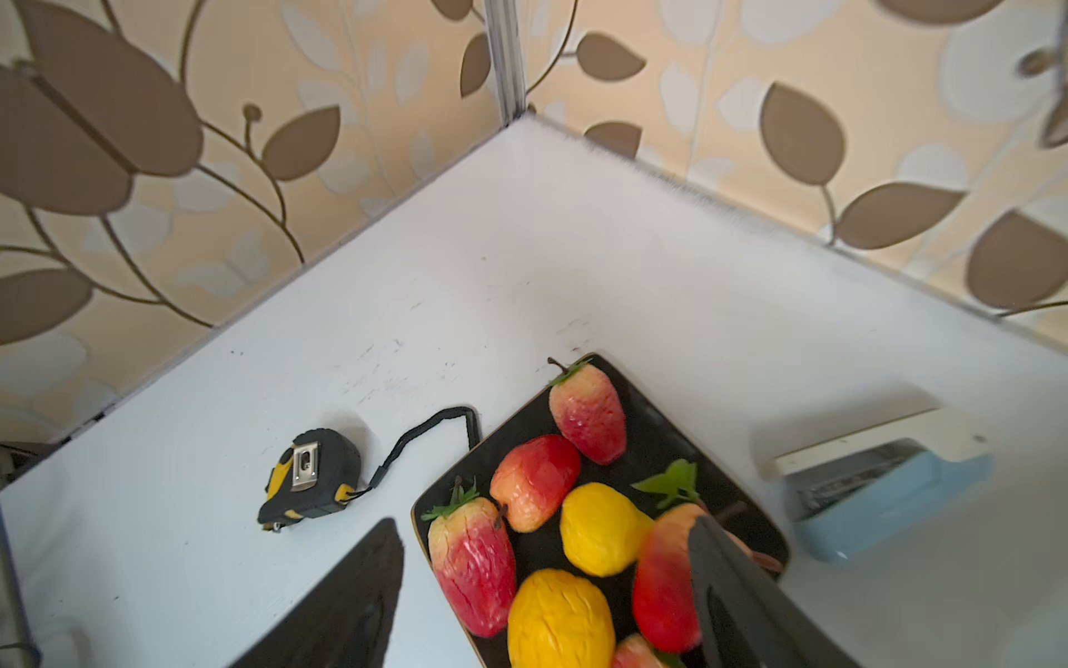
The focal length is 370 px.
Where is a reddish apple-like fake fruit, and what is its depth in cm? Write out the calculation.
Location: (535, 476)
Endpoints: (509, 452), (560, 504)
Size in the image = √((560 - 509)² + (504 - 452)²) = 73 px
Real size ≈ 4.9 cm
Distance from the camera = focal length × real size / size in the image = 370 × 4.9 / 73 = 24.8 cm
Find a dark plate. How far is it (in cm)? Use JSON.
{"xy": [658, 443], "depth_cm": 30.3}
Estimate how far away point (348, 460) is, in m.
0.307
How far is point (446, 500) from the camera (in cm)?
28.7
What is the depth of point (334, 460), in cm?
29.9
